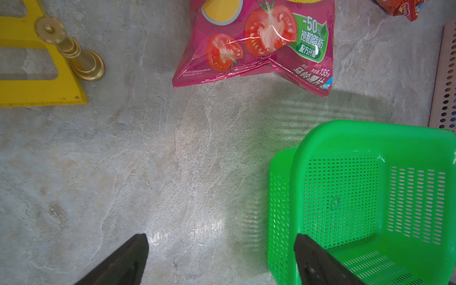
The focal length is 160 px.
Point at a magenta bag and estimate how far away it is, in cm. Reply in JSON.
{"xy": [250, 37], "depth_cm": 15.2}
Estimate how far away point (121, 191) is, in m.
0.19
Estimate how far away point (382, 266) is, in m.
0.30
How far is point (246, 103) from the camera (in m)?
0.24
